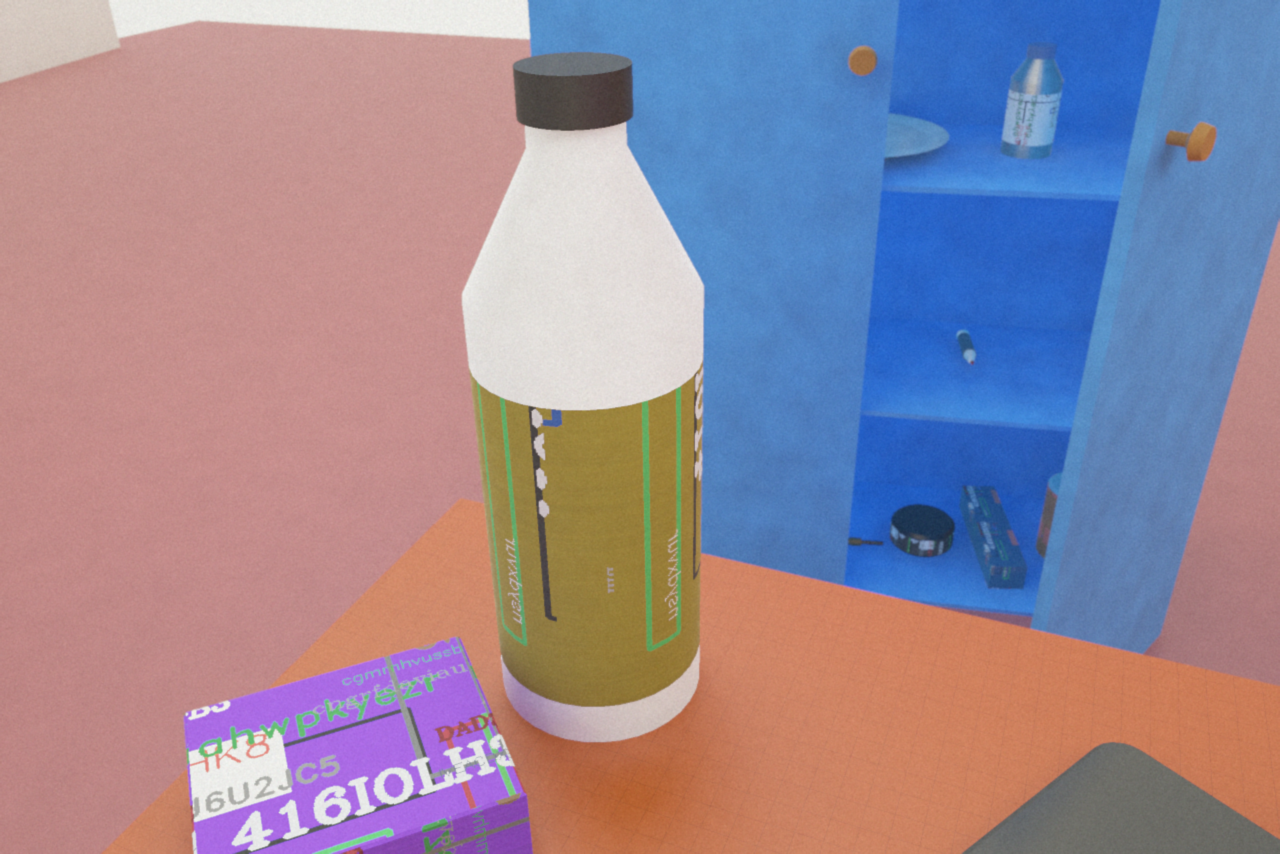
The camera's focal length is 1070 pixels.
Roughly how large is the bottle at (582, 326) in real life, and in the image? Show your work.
True size ~ 20.4 cm
Edge pixels: (582, 52), (582, 741)
Size in pixels = 741 - 52 = 689 px
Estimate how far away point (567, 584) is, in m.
0.306
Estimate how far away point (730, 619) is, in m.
0.387
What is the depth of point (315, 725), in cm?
30.6
